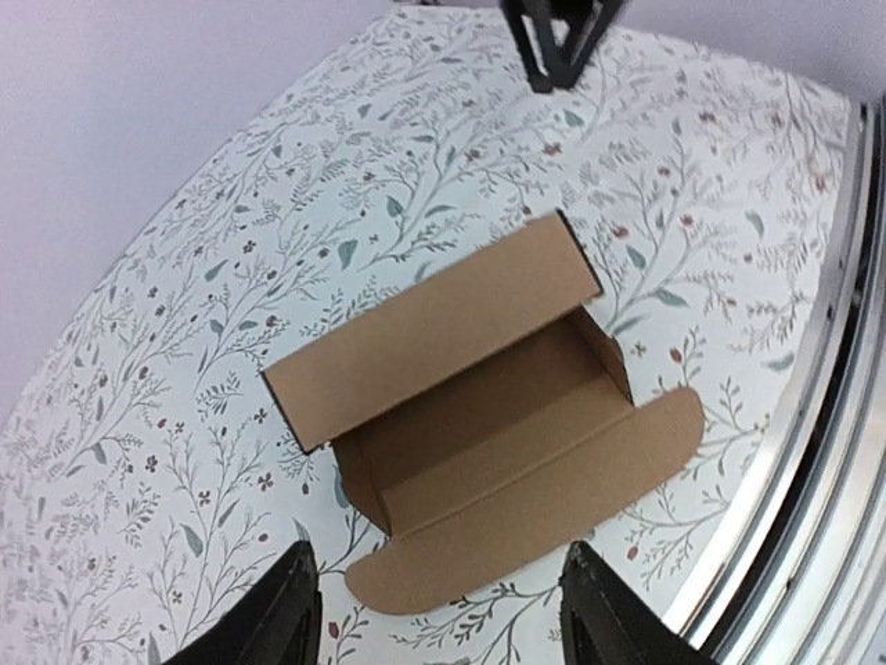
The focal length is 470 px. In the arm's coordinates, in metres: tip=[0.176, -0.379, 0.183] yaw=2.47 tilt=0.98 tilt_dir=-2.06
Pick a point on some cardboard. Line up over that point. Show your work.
Cardboard: pixel (481, 421)
Spot straight below the gripper: (523, 569)
Offset right in the picture ≈ -0.023 m
Offset up in the picture ≈ 0.095 m
Picture right, in the arm's axes = (cos(yaw), sin(yaw)) = (cos(2.47), sin(2.47)) = (-0.783, 0.622)
Picture up, in the arm's axes = (-sin(yaw), cos(yaw)) = (-0.622, -0.783)
Move = offset right × picture right + offset up × picture up = -0.023 × (-0.783, 0.622) + 0.095 × (-0.622, -0.783) = (-0.041, -0.089) m
Target = tip + move = (0.176, -0.379) + (-0.041, -0.089) = (0.135, -0.468) m
Length of the move = √((-0.041)² + (-0.089)²) = 0.098 m
Lined up already (within 0.02 m)? 0.098 ≥ 0.02, so no
